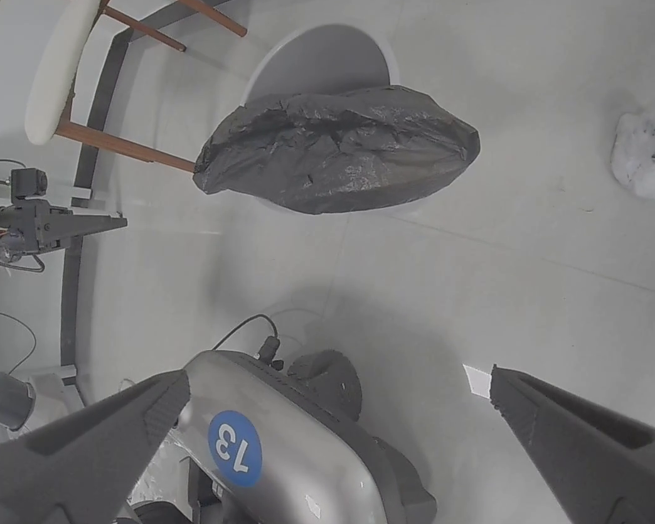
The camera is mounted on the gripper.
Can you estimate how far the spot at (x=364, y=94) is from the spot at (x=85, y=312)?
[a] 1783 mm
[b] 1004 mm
[a]
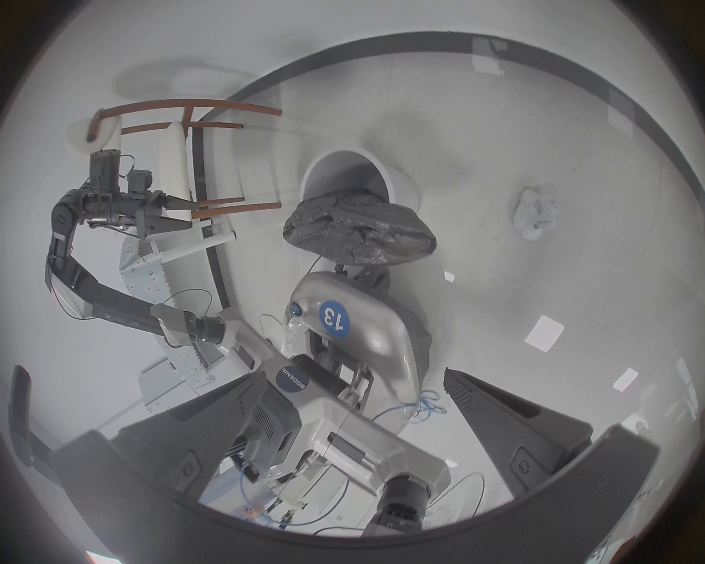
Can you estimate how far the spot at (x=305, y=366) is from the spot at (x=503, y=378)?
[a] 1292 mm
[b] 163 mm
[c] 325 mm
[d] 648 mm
[d]
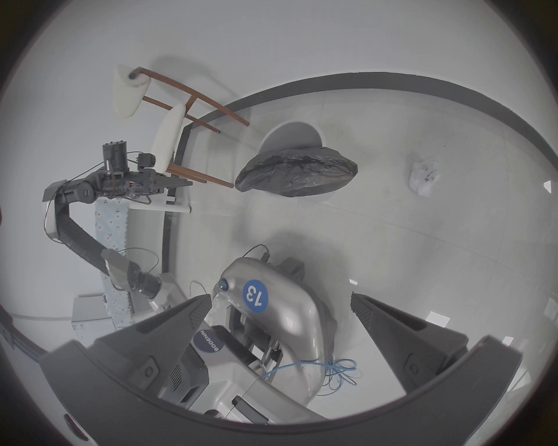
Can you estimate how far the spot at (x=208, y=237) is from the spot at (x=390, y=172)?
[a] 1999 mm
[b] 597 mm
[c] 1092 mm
[c]
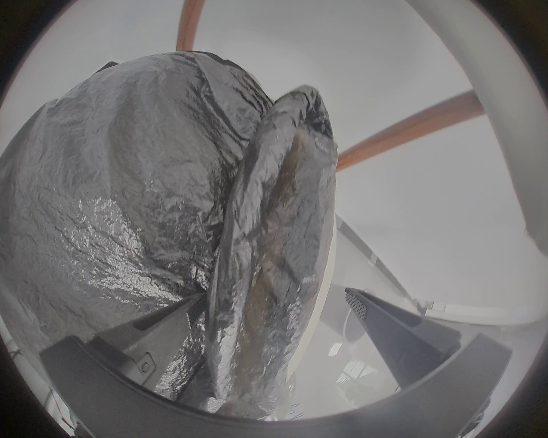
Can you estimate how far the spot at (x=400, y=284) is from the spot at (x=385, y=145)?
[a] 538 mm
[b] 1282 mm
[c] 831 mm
[b]
